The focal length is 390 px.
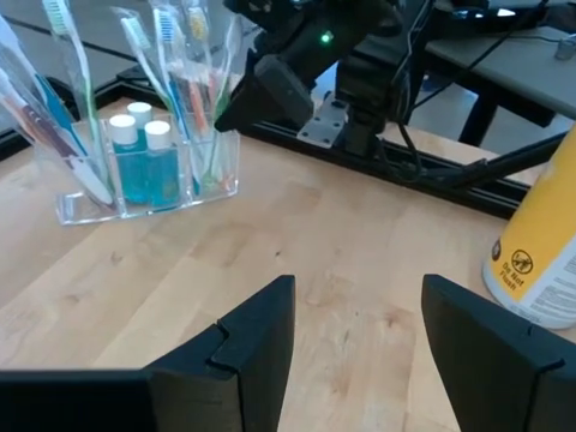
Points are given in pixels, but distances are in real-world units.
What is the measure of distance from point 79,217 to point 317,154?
0.30m

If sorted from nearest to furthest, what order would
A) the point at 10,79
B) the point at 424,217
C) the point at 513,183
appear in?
1. the point at 10,79
2. the point at 424,217
3. the point at 513,183

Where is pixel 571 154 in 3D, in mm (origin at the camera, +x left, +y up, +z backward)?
(-228, 50, -292)

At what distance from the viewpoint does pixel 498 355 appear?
0.214 feet

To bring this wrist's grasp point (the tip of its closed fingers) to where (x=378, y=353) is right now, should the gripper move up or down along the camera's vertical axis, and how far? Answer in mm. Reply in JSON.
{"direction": "down", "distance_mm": 99}

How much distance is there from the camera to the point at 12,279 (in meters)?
0.35

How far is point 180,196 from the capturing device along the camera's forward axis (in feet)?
1.42

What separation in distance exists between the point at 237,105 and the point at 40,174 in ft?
0.83

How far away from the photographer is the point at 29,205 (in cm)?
41.8

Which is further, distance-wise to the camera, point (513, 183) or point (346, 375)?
point (513, 183)

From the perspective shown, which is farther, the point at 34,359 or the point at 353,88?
the point at 353,88

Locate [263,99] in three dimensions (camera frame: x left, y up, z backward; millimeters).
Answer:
(21, 105, -352)

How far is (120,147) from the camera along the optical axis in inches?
15.02

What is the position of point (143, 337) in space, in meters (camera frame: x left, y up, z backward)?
(0.115, -0.098, -0.320)

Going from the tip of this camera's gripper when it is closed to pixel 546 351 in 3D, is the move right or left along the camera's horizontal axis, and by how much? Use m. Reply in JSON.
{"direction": "right", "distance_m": 0.023}

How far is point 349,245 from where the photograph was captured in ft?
1.39

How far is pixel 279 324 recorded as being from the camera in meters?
0.08

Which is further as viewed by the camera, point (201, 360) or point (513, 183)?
point (513, 183)

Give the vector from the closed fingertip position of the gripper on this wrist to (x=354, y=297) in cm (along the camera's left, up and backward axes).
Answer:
(-4.5, -5.8, -26.3)

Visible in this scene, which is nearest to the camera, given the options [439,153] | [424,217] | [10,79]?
[10,79]

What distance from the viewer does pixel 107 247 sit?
1.269 ft

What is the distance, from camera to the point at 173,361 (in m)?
0.06

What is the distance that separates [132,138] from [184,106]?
62mm

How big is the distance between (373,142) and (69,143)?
35.3 cm

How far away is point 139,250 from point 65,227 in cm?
8.0

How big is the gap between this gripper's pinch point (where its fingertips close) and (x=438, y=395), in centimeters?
25.5

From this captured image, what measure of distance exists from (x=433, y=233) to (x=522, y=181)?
0.20m
